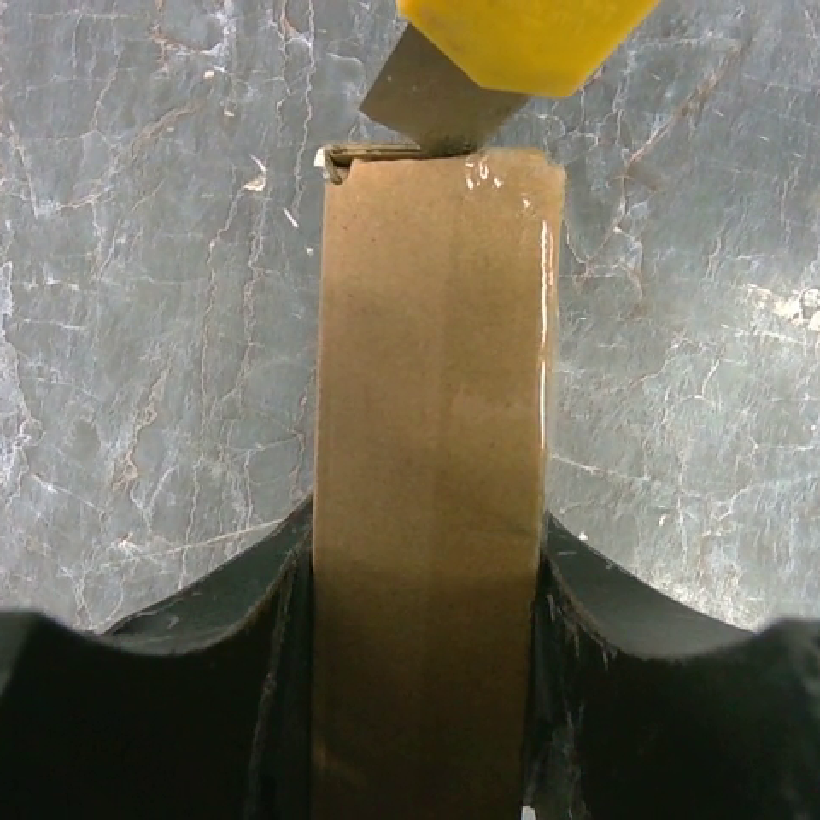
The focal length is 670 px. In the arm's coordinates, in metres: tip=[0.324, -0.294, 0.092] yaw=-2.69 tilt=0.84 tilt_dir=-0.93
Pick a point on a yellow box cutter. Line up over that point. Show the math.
Yellow box cutter: at (468, 60)
Going straight down, the gripper lands at: (473, 456)
Gap right in the image ≈ 0.022 m
Gap up in the image ≈ 0.059 m
Image right, in the arm's axes = (cos(yaw), sin(yaw)) = (cos(-2.69), sin(-2.69)) = (-0.900, -0.436)
Image up, in the arm's axes = (-sin(yaw), cos(yaw)) = (0.436, -0.900)
Move = gap right × image right + gap up × image up = 0.022 × (-0.900, -0.436) + 0.059 × (0.436, -0.900) = (0.006, -0.063) m
Goal = tip + move = (0.324, -0.294) + (0.006, -0.063) = (0.330, -0.357) m
Distance to move = √(0.006² + (-0.063)²) = 0.063 m
Lined up to begin with (within 0.02 m)? 0.063 ≥ 0.02, so no
